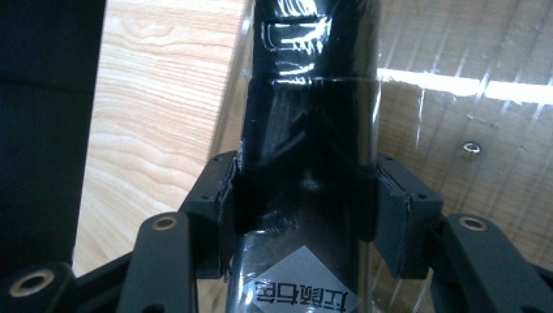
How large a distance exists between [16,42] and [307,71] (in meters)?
1.03

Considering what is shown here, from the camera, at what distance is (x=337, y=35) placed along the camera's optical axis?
0.244 ft

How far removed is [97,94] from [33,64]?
0.75 metres

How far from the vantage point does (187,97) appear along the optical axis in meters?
0.22

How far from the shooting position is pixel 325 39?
74 mm

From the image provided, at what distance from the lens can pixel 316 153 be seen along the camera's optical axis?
7.6 centimetres

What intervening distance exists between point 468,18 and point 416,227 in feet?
0.34

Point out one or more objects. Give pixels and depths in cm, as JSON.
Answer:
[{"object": "long black package", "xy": [313, 118], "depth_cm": 7.5}, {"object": "white label", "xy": [303, 287], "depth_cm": 7.3}]

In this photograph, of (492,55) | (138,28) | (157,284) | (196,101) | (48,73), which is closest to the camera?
(157,284)

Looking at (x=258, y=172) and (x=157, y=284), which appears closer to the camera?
(x=157, y=284)

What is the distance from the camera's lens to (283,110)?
7.6cm

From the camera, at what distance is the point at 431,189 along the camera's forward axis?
75mm

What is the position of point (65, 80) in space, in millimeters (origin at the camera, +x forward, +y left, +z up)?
(872, 652, 236)

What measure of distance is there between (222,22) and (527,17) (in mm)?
165

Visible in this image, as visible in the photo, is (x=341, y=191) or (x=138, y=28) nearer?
(x=341, y=191)

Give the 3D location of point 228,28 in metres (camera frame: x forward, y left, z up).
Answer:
(0.193, 0.032, 0.087)

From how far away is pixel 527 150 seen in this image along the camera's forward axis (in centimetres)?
11.3

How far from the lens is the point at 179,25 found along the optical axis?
21.9 centimetres
